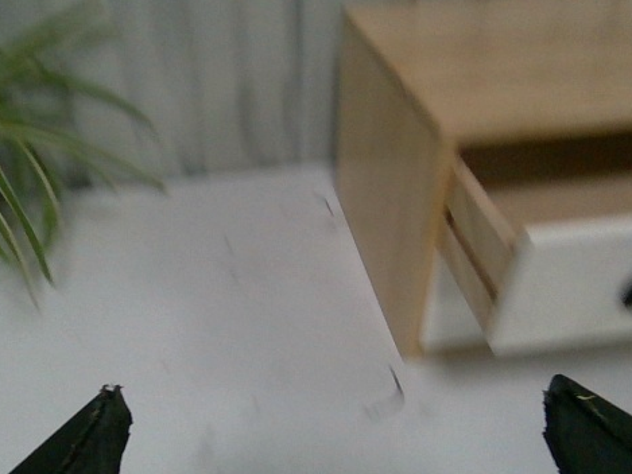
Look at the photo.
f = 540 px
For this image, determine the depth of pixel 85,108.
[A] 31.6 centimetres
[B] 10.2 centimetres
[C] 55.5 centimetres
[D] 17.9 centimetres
C
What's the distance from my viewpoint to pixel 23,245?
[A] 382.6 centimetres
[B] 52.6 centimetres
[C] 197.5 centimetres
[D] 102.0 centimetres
B
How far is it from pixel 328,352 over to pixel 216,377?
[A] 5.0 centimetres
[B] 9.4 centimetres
B
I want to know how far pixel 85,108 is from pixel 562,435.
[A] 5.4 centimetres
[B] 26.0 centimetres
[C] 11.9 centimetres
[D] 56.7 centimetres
D
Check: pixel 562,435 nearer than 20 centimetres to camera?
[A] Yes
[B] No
A
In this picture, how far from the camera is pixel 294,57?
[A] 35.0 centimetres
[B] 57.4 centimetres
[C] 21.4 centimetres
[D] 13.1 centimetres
B
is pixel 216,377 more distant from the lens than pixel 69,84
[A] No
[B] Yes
A
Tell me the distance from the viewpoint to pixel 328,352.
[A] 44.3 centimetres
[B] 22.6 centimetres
A
